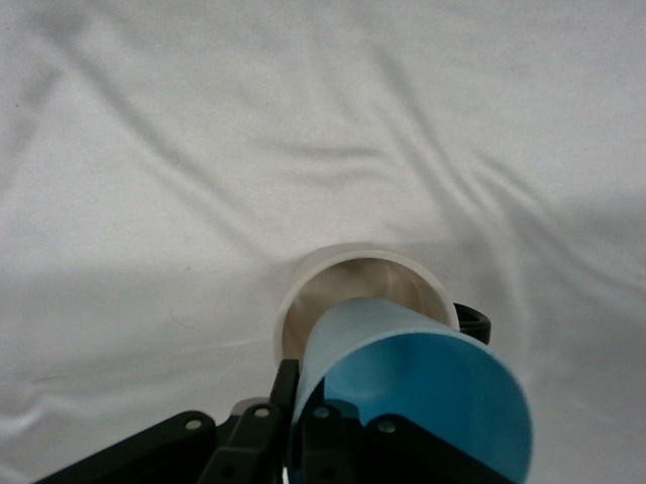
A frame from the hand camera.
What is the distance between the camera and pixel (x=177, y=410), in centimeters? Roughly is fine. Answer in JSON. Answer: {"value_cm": 28}
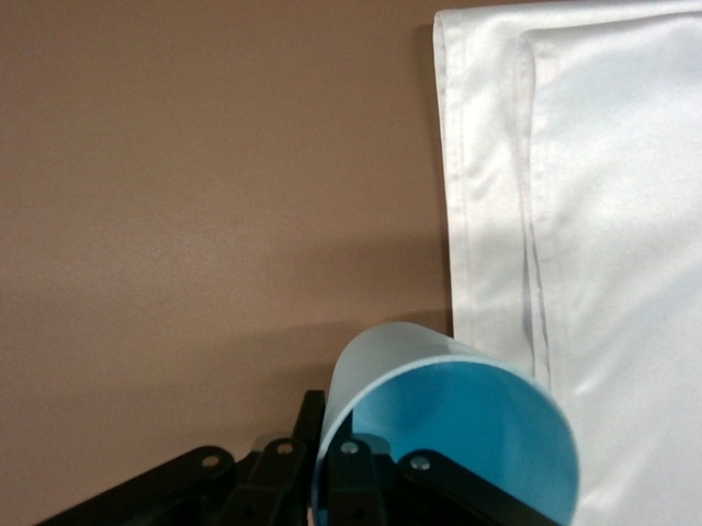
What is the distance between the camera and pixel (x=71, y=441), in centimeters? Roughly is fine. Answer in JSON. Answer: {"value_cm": 22}
